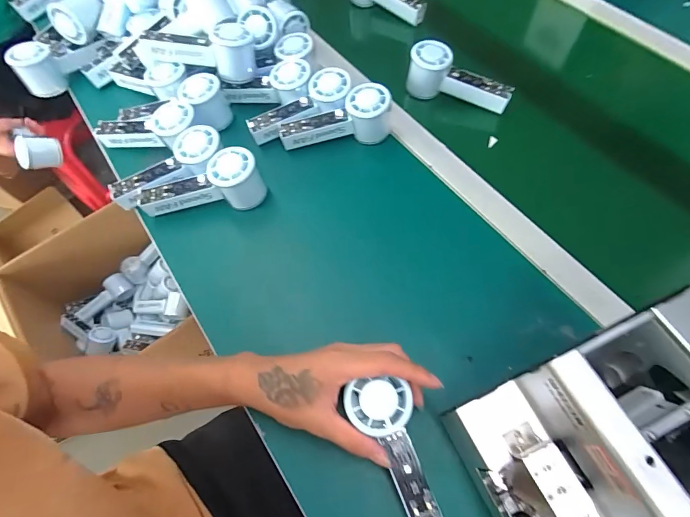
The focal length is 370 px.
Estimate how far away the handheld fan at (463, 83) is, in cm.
54.0
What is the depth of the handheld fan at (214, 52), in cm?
52.3
